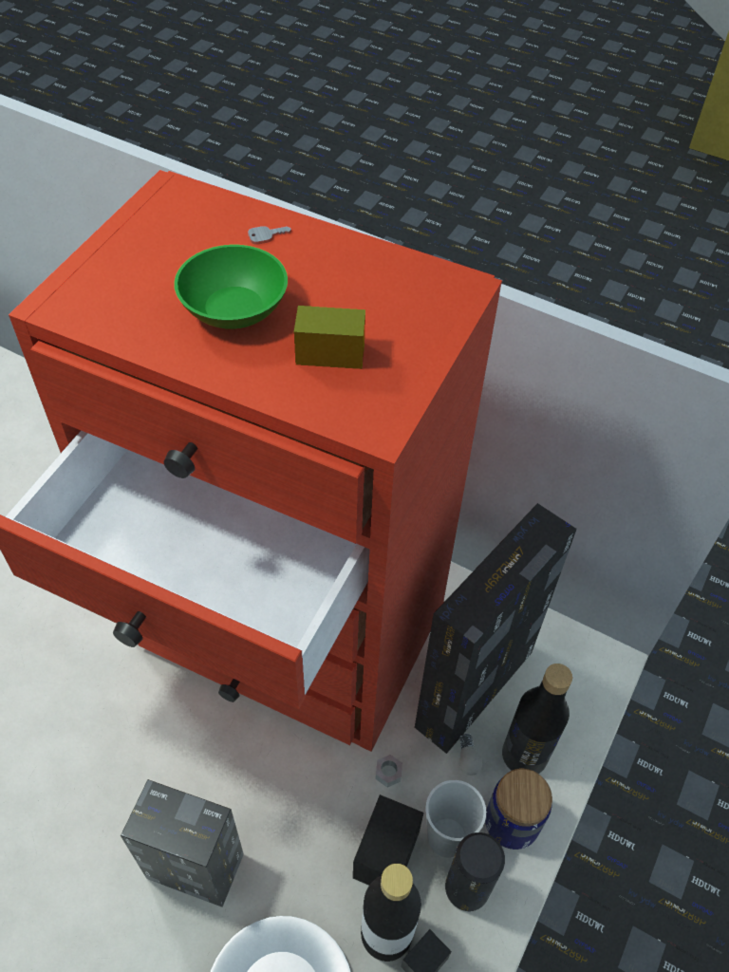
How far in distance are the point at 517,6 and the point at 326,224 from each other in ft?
13.111

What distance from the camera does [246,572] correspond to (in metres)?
0.934

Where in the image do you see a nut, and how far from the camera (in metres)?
(393, 763), 1.187 metres

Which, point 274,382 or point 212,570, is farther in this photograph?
point 212,570

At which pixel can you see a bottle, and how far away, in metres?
(390, 913), 0.930 metres

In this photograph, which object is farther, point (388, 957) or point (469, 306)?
point (388, 957)

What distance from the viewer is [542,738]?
1093 millimetres

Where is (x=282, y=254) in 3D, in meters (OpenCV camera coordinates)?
(-0.077, -0.217, 0.876)

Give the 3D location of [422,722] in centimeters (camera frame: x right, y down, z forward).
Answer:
(7.5, 30.4, 119.7)

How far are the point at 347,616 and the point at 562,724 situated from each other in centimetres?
33.7

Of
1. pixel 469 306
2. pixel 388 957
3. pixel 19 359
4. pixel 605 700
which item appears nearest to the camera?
pixel 469 306

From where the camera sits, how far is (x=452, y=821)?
1.152m

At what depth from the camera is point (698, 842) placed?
2.049 m

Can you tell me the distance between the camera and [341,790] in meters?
1.177

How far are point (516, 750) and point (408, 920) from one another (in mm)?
273

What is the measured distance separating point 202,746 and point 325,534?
411 millimetres

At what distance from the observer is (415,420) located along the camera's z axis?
75.5 cm

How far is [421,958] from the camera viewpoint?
3.362 ft

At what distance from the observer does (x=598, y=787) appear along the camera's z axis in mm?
2118
